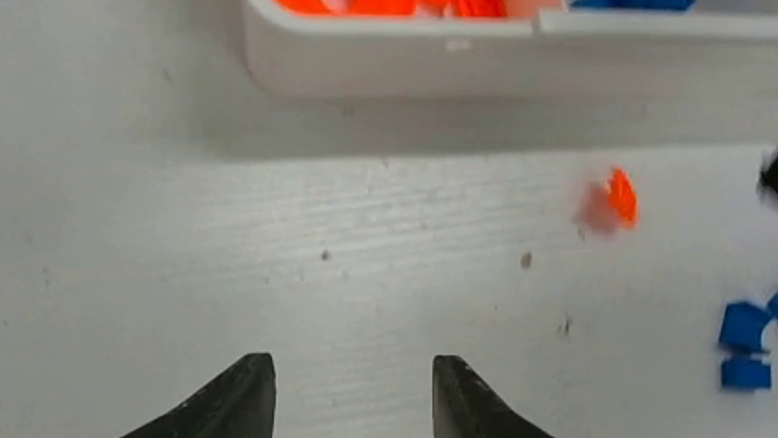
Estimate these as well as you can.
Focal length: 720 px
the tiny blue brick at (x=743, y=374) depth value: 10.2 inches
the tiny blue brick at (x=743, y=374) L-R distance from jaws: right by 5.3 inches
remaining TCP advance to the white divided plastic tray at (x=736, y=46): 4.4 inches
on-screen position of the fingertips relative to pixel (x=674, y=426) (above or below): above
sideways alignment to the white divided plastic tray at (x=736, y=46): right by 4.4 inches
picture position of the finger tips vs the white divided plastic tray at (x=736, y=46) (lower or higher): lower
